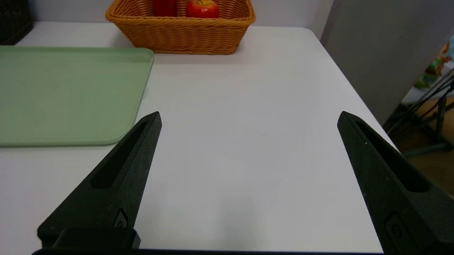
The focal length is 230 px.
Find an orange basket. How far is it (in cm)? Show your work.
Position in the image: (180, 33)
Endpoints: (117, 27), (248, 27)
Span in pixels = 248 - 117 = 131 px
Actual span ≈ 25.2 cm
Depth = focal length · actual span / span in pixels = 230 · 25.2 / 131 = 44.2 cm
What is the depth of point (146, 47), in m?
0.49
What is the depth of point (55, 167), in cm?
29.2
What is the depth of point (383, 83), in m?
0.80
